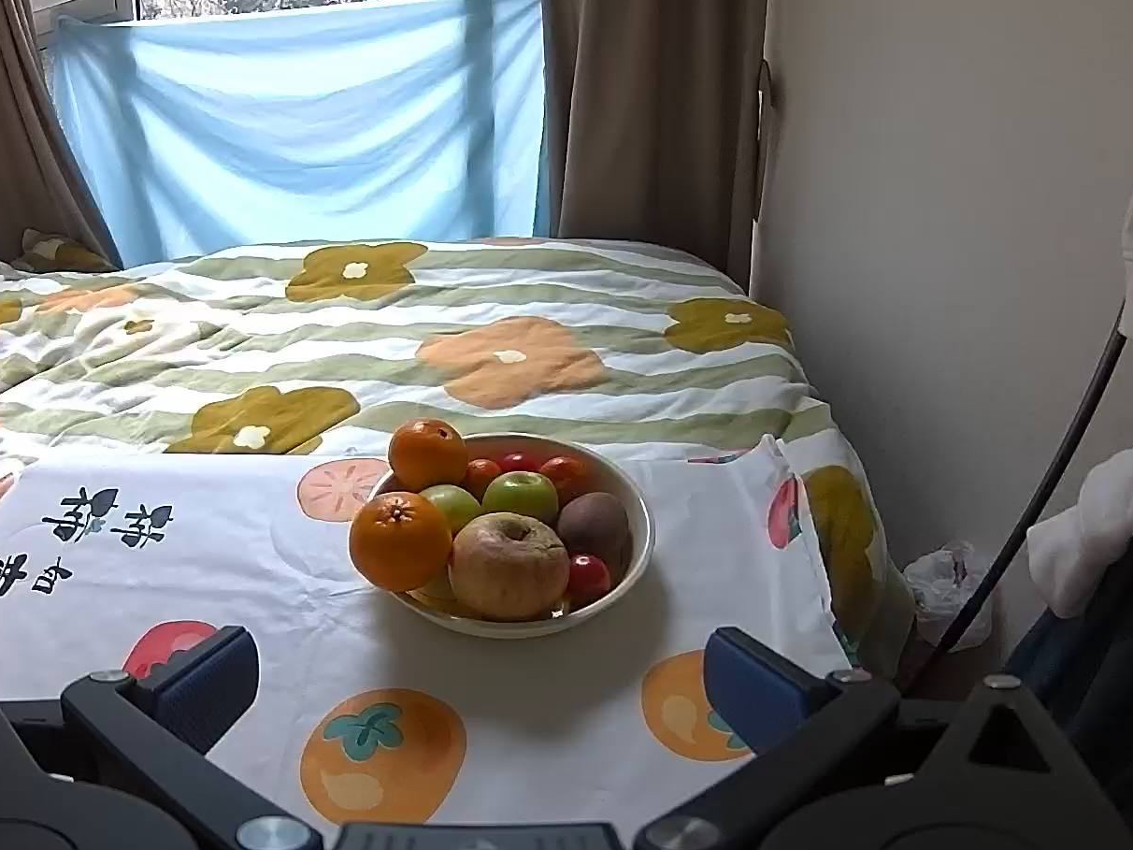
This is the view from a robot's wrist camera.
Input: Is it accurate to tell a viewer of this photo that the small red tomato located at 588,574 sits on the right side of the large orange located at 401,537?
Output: Yes.
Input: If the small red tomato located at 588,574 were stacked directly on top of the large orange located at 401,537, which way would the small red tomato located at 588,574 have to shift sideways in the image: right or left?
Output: Left.
